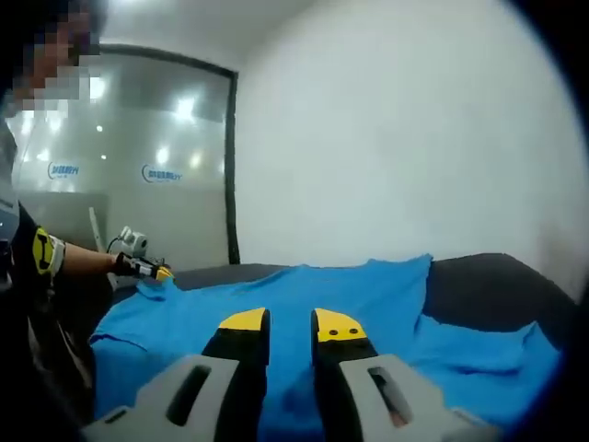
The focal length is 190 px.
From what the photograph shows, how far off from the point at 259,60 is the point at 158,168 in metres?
1.047

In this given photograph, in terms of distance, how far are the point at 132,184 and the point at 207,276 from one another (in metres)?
0.663

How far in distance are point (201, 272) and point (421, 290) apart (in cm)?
81.8

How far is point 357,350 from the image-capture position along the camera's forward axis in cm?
6.4

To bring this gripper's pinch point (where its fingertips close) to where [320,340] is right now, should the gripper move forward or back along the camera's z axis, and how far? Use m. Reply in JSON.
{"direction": "back", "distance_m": 0.052}

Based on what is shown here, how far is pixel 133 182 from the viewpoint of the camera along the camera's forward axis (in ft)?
2.489

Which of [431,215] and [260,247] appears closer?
[431,215]

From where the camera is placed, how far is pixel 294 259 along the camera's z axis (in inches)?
33.06

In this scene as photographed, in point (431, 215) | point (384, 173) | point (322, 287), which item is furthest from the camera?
point (384, 173)

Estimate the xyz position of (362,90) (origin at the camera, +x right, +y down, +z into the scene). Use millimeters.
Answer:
(264, -498, 596)

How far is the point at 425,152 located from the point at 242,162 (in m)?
0.989

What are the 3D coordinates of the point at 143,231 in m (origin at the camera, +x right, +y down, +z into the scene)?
(-0.781, 0.060, 0.789)

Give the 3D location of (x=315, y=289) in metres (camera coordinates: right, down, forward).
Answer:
(0.044, 0.142, 0.377)

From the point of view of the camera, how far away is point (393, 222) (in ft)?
1.814

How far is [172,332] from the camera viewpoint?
18.6 cm

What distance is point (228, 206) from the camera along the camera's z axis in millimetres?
1168

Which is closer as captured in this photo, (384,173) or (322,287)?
(322,287)

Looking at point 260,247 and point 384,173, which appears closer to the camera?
point 384,173

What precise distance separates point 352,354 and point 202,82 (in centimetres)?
164.6

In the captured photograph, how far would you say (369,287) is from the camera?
0.321 meters

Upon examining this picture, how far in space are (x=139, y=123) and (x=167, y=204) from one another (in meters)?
0.541

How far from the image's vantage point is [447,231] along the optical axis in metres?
0.431

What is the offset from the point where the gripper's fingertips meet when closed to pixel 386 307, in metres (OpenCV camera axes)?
(0.113, 0.062, 0.095)

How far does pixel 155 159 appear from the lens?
857 millimetres

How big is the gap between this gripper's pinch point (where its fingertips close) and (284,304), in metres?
0.209

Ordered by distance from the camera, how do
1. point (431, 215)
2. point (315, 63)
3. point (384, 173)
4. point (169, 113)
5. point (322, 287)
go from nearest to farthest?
point (322, 287) < point (431, 215) < point (384, 173) < point (315, 63) < point (169, 113)

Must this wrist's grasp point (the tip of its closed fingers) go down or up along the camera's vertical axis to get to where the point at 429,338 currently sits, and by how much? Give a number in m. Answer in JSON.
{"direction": "down", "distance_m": 0.053}
